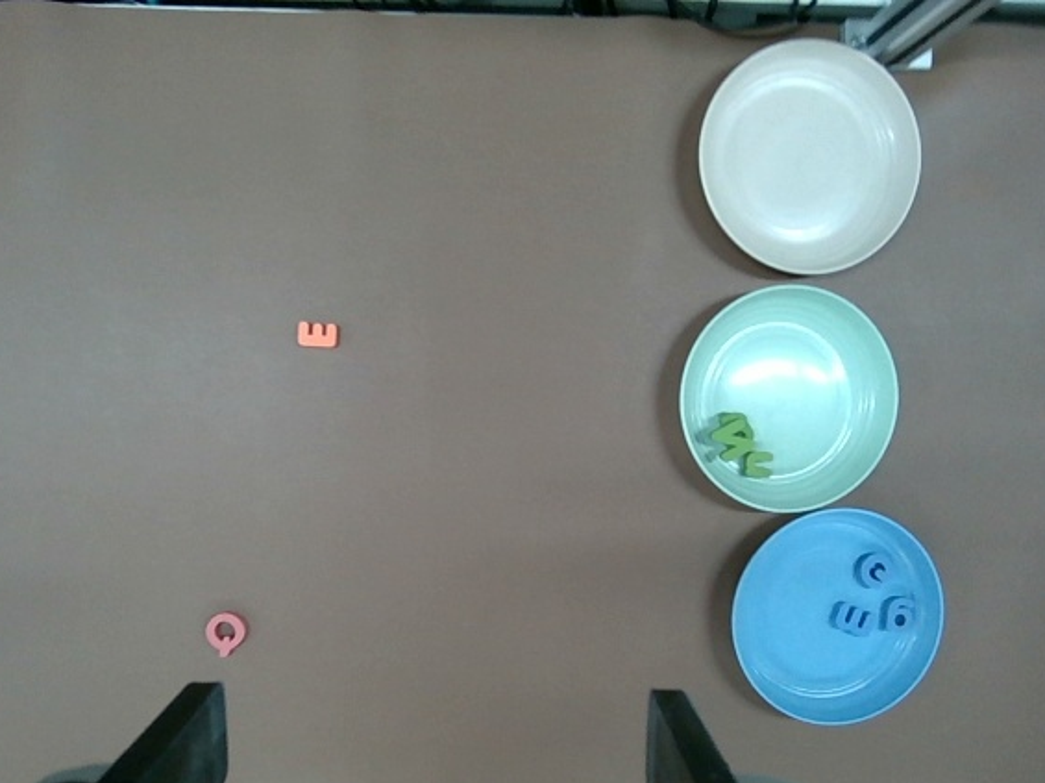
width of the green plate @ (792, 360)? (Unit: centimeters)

about 19.2 centimeters

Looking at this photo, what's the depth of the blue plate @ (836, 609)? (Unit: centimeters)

about 65.3 centimeters

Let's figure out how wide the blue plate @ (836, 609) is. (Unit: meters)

about 0.194 meters

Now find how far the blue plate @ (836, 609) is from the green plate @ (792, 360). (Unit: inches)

about 9.1 inches

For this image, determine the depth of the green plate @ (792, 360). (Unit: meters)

about 0.640 meters

